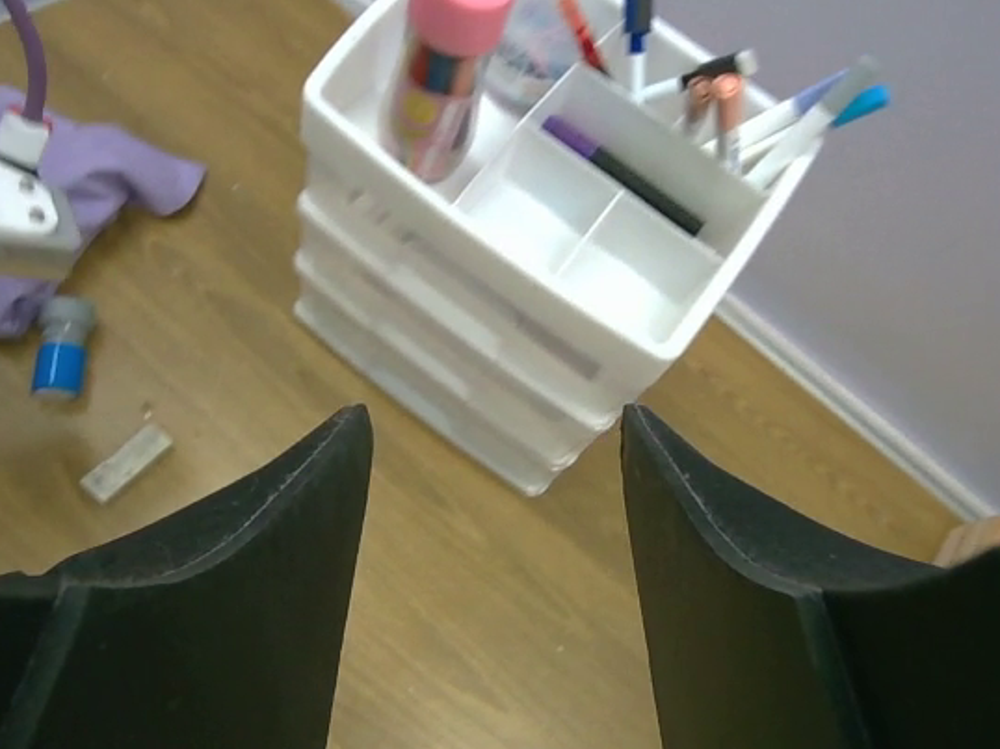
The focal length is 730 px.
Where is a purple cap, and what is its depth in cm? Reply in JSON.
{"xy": [565, 132], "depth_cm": 40.9}
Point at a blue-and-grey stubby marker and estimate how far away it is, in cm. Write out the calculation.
Position in the image: (65, 318)
Opposite edges: (57, 399), (69, 297)
Span in pixels = √((69 − 57)² + (399 − 297)²) = 103 px
True span ≈ 6.8 cm
Depth = focal length × true span / span in pixels = 730 × 6.8 / 103 = 48.2 cm
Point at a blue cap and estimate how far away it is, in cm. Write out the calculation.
Position in the image: (58, 378)
Opposite edges: (55, 396), (63, 342)
Span in pixels = √((63 − 55)² + (396 − 342)²) = 55 px
True span ≈ 3.5 cm
Depth = focal length × true span / span in pixels = 730 × 3.5 / 55 = 46.5 cm
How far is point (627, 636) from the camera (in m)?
0.509
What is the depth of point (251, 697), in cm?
8.4
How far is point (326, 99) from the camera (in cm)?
37.2
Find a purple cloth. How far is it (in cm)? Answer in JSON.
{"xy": [103, 166], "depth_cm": 51.5}
